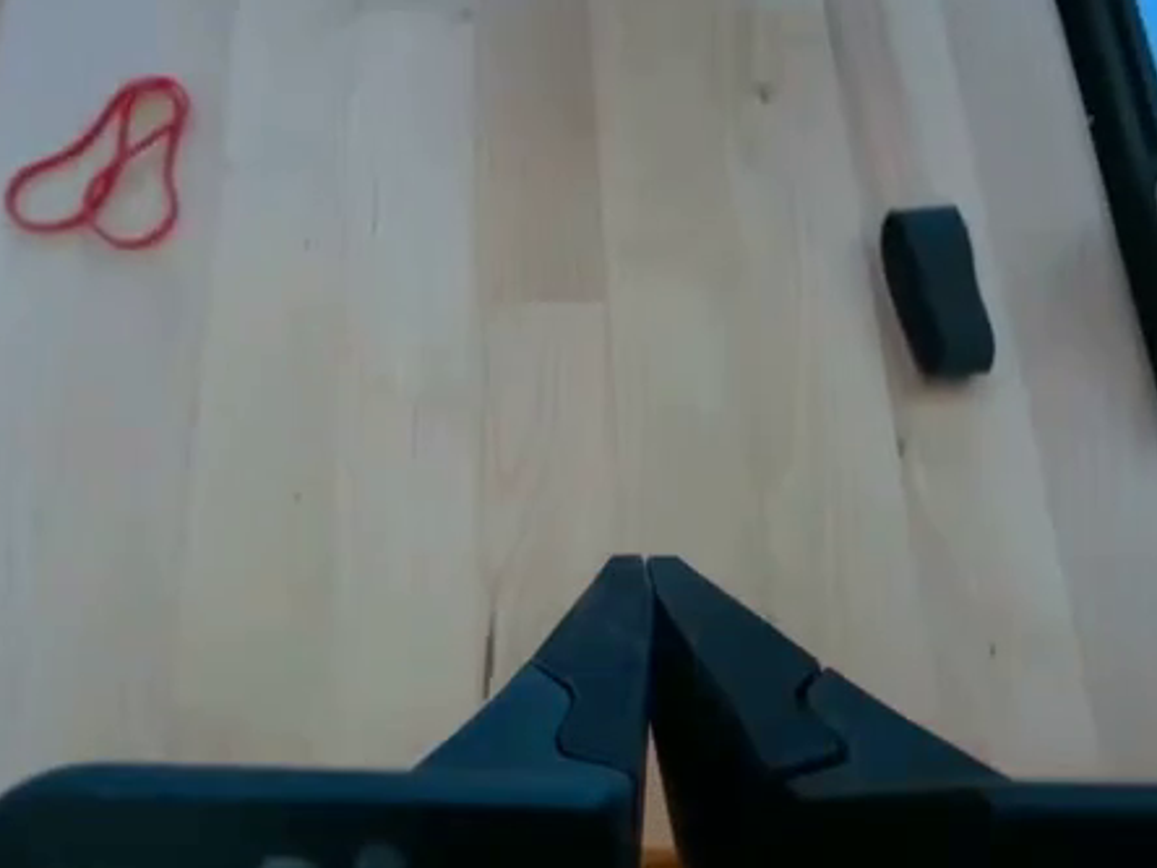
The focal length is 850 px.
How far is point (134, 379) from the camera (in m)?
0.289
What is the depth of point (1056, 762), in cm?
25.3
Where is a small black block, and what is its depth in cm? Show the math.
Position in the image: (934, 295)
Endpoints: (915, 209), (957, 376)
Apparent span = √((957 - 915)² + (376 - 209)²) = 172 px
Actual span ≈ 5.9 cm
Distance from the camera = focal length × actual span / apparent span = 850 × 5.9 / 172 = 29.2 cm
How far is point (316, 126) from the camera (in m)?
0.319
